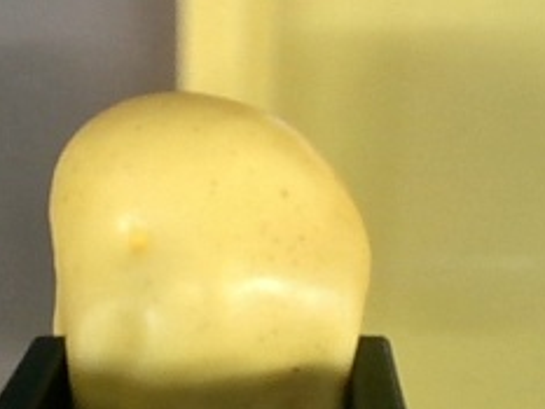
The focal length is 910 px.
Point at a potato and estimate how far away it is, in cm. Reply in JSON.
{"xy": [209, 283], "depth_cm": 12.8}
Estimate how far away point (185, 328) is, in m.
0.128
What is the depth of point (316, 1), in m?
0.242
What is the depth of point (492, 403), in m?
0.280
